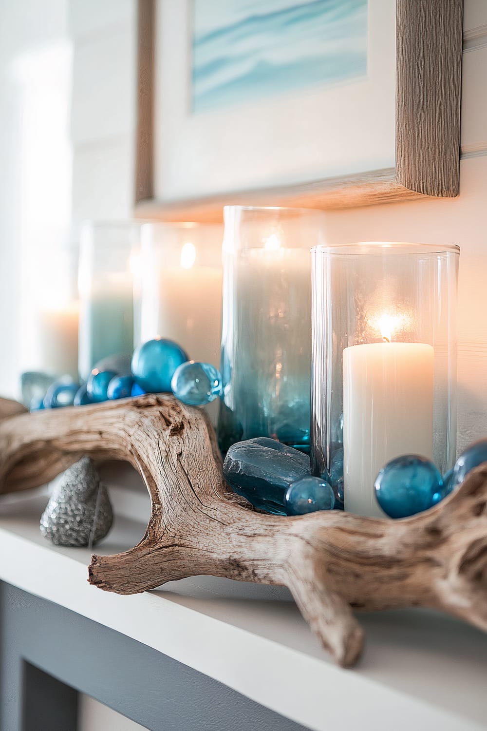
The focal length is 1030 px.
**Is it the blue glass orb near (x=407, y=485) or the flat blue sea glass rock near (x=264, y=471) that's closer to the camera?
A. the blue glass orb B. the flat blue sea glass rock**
A

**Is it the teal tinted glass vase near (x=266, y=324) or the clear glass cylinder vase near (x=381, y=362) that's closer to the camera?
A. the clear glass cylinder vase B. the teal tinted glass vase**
A

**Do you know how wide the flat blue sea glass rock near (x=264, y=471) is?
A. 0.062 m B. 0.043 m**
A

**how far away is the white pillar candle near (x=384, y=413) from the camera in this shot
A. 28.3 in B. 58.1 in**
A

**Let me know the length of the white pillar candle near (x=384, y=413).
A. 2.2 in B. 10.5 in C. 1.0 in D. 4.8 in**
D

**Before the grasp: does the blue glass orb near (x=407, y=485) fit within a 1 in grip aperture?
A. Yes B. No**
B

